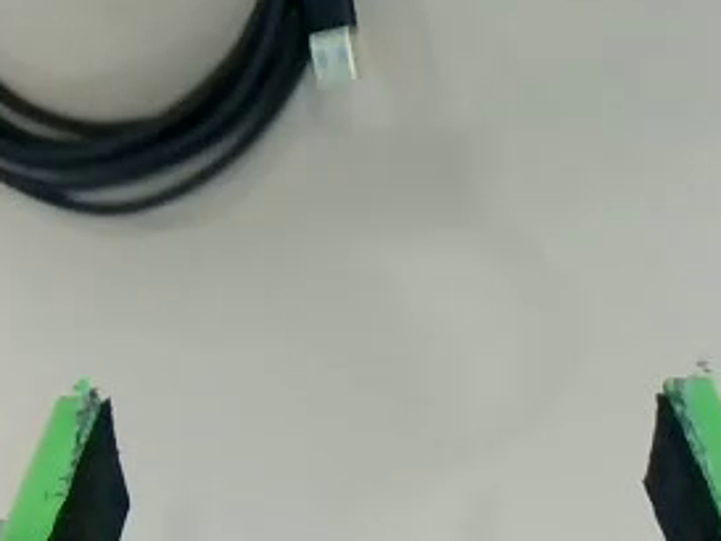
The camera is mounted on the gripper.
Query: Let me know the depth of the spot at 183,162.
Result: Roughly 0.262m from the viewpoint.
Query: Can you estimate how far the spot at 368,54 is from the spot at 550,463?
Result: Just about 0.134m.
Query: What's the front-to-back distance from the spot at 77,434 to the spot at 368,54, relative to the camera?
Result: Around 0.125m, I think.
